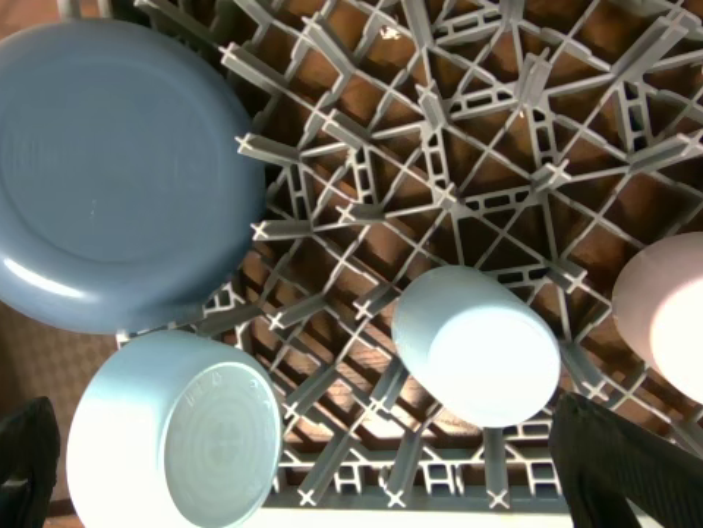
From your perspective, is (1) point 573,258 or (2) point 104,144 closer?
(2) point 104,144

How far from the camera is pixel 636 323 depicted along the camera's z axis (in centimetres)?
22.4

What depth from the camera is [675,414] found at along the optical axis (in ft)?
1.001

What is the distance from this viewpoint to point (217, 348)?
0.251m

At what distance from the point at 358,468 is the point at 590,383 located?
0.576 ft

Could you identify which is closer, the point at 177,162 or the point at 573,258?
the point at 177,162

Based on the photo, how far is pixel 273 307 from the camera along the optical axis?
1.217ft

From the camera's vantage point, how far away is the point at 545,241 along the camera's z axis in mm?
313

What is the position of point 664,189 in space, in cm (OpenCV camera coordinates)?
(18.6, -4.4, 29.9)

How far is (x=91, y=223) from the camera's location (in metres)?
0.256

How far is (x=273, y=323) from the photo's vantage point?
27.4cm

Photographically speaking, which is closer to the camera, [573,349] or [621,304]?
[621,304]

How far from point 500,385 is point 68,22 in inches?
11.89

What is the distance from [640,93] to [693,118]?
0.030 metres

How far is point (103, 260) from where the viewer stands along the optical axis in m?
0.258

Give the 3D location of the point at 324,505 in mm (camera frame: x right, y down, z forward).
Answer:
(-21, 177, 349)

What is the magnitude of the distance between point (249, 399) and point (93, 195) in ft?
0.473

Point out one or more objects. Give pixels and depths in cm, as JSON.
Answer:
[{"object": "dark-blue plate", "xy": [85, 167], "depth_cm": 25.5}]
